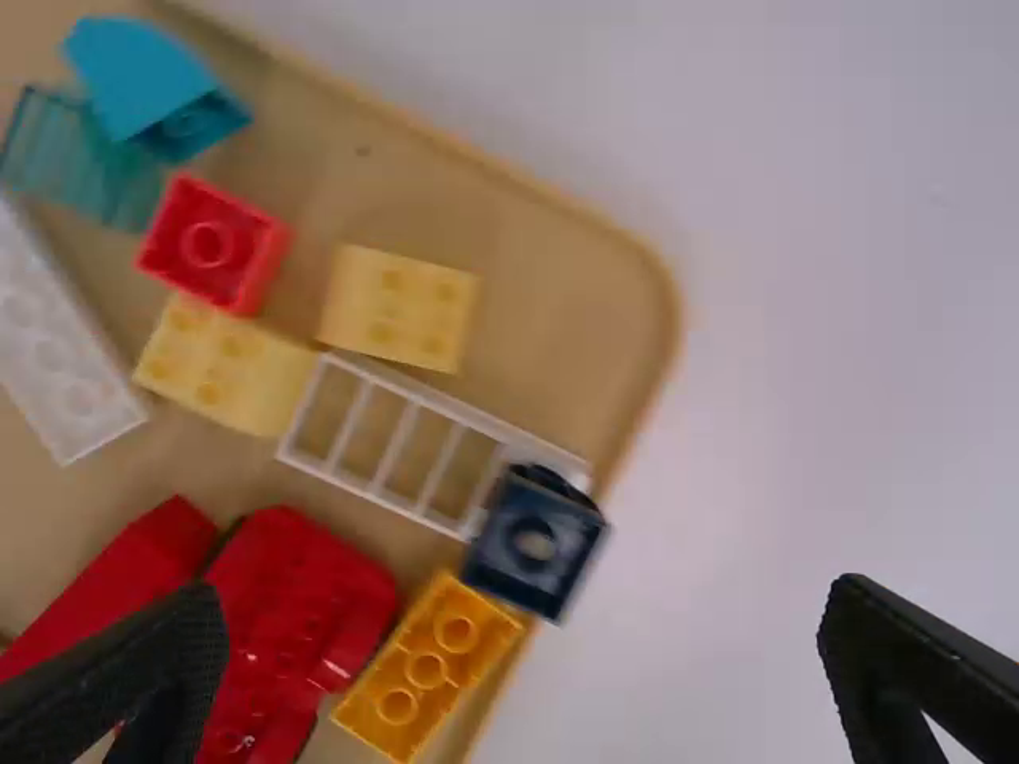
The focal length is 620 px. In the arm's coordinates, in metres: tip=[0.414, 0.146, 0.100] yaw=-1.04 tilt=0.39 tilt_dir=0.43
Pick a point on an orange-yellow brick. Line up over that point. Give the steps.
Orange-yellow brick: pixel (425, 666)
Spot straight below the gripper: (514, 491)
Error right in the image ≈ -0.029 m
Error up in the image ≈ -0.065 m
Image right, in the arm's axes = (cos(yaw), sin(yaw)) = (cos(-1.04), sin(-1.04)) = (0.506, -0.862)
Image up, in the arm's axes = (-sin(yaw), cos(yaw)) = (0.862, 0.506)
Move = error right × image right + error up × image up = -0.029 × (0.506, -0.862) + (-0.065) × (0.862, 0.506) = (-0.071, -0.008) m
Target = tip + move = (0.414, 0.146) + (-0.071, -0.008) = (0.343, 0.138) m
Length of the move = √((-0.071)² + (-0.008)²) = 0.071 m
Lined up before moving (within 0.02 m)? 0.071 ≥ 0.02, so no
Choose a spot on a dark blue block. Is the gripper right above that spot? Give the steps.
Dark blue block: pixel (535, 541)
Spot straight below the gripper: (514, 491)
Error right in the image ≈ 0.006 m
Error up in the image ≈ -0.015 m
Image right, in the arm's axes = (cos(yaw), sin(yaw)) = (cos(-1.04), sin(-1.04)) = (0.506, -0.862)
Image up, in the arm's axes = (-sin(yaw), cos(yaw)) = (0.862, 0.506)
Move = error right × image right + error up × image up = 0.006 × (0.506, -0.862) + (-0.015) × (0.862, 0.506) = (-0.010, -0.013) m
Target = tip + move = (0.414, 0.146) + (-0.010, -0.013) = (0.404, 0.133) m
Length of the move = √((-0.010)² + (-0.013)²) = 0.016 m
Lined up (within 0.02 m)? 0.016 < 0.02, so yes
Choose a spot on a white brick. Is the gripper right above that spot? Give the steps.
White brick: pixel (61, 335)
Spot straight below the gripper: (514, 491)
Error right in the image ≈ -0.145 m
Error up in the image ≈ 0.046 m
Image right, in the arm's axes = (cos(yaw), sin(yaw)) = (cos(-1.04), sin(-1.04)) = (0.506, -0.862)
Image up, in the arm's axes = (-sin(yaw), cos(yaw)) = (0.862, 0.506)
Move = error right × image right + error up × image up = -0.145 × (0.506, -0.862) + 0.046 × (0.862, 0.506) = (-0.034, 0.148) m
Target = tip + move = (0.414, 0.146) + (-0.034, 0.148) = (0.380, 0.294) m
Length of the move = √((-0.034)² + 0.148²) = 0.152 m
Lined up (within 0.02 m)? 0.152 ≥ 0.02, so no
